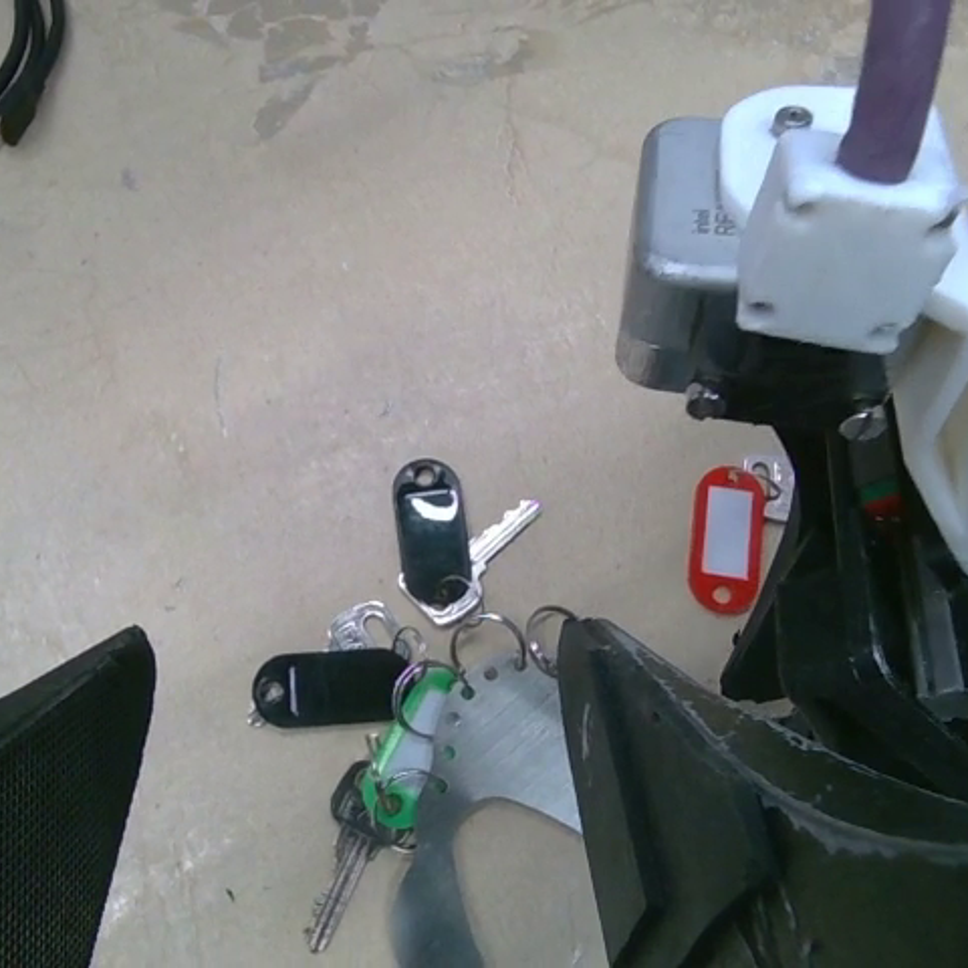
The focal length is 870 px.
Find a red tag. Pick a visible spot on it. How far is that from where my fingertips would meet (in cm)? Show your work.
Where the fingertips would meet: pixel (367, 634), depth: about 14.8 cm
Red tag: pixel (724, 555), depth: about 28.0 cm
Forward = object depth - fingertip depth = 28.0 - 14.8 = 13.2 cm
Right of the fingertips: about 10.8 cm
Down from the fingertips: about -0.4 cm
Total distance = sqrt(forward^2 + right^2 + down^2) = sqrt(13.2^2 + 10.8^2 + (-0.4)^2) = 17.1 cm
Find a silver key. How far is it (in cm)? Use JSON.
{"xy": [499, 535], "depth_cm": 28.2}
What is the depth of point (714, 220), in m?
0.12
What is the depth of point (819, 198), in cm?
10.3
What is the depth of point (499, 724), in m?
0.26
